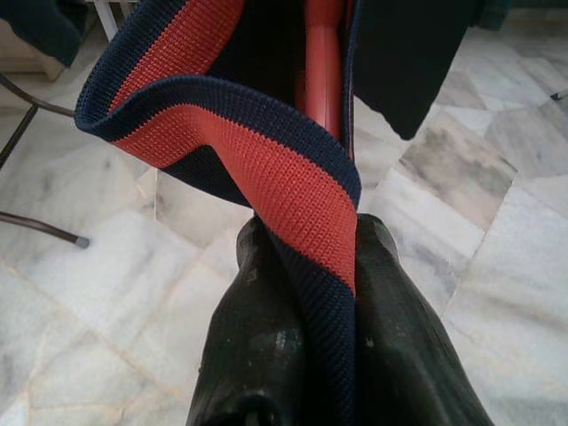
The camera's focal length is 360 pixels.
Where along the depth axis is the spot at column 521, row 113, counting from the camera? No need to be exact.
125 cm

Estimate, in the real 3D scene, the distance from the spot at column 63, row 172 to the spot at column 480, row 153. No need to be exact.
124 cm

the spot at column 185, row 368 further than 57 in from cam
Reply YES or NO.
NO

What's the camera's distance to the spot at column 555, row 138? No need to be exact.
118 cm

